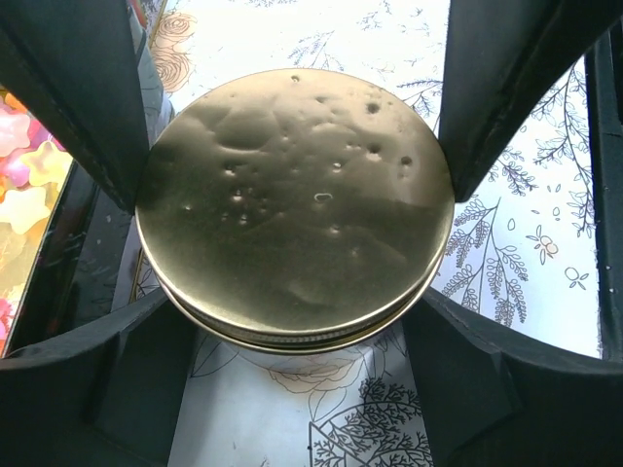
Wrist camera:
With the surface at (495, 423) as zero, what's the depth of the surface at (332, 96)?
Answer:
About 0.033 m
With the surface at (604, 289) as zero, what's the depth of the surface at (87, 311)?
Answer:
About -0.038 m
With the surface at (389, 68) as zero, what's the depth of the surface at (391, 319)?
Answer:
About -0.129 m
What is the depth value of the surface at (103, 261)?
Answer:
About 0.128 m
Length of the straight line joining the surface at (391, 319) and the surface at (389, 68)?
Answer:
About 0.175 m
